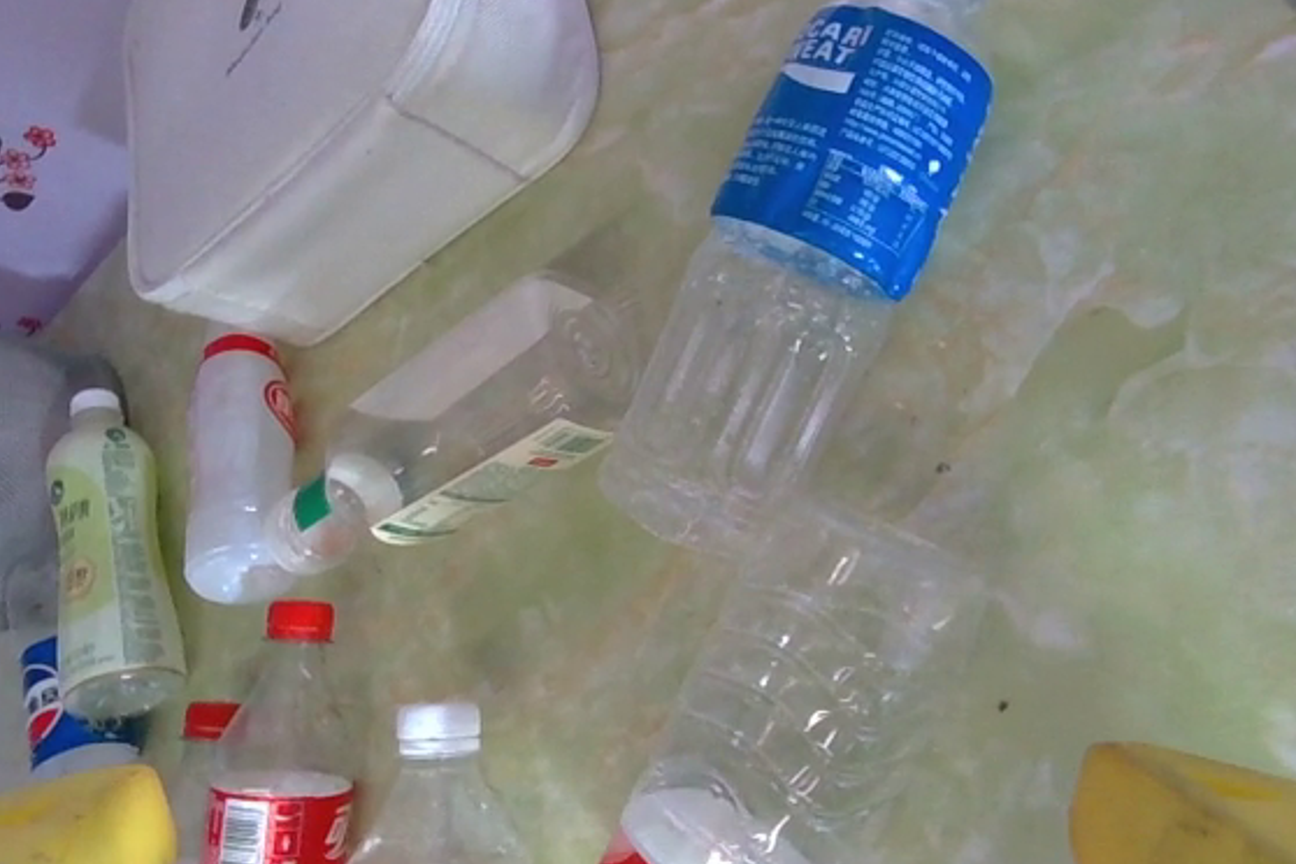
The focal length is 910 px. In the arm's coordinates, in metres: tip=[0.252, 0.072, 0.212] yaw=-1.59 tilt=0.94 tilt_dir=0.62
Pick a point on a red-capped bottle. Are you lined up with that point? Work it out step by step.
Red-capped bottle: pixel (282, 781)
Where the gripper would land if lowered vertically: (1092, 722)
Error right in the image: about -0.311 m
Error up in the image: about -0.023 m
Image right, in the arm's axes = (cos(yaw), sin(yaw)) = (cos(-1.59), sin(-1.59)) = (-0.019, -1.000)
Image up, in the arm's axes = (-sin(yaw), cos(yaw)) = (1.000, -0.019)
Move = error right * image right + error up * image up = -0.311 * (-0.019, -1.000) + (-0.023) * (1.000, -0.019) = (-0.017, 0.311) m
Goal = tip + move = (0.252, 0.072) + (-0.017, 0.311) = (0.235, 0.383) m
Length of the move = sqrt((-0.017)^2 + 0.311^2) = 0.311 m
Lined up (within 0.02 m)? 0.311 >= 0.02, so no
